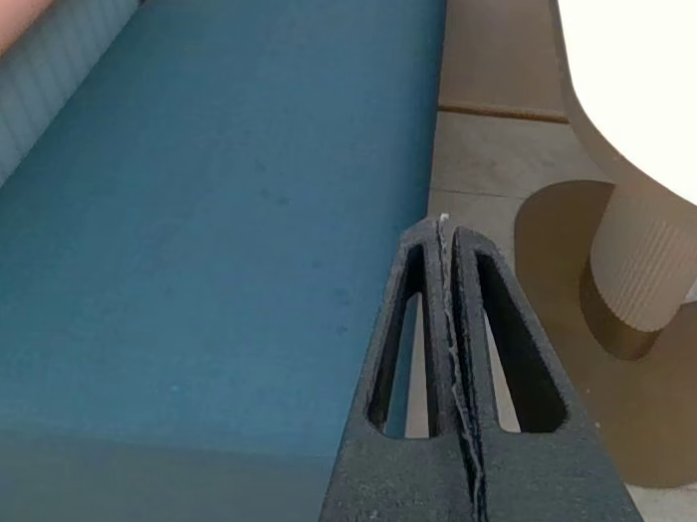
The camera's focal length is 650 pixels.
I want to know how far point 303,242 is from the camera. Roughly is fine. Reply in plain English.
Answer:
The camera is 76 centimeters from point 303,242.
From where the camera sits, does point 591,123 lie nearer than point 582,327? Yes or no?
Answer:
yes
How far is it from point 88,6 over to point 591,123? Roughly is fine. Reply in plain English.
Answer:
That's roughly 90 centimeters.
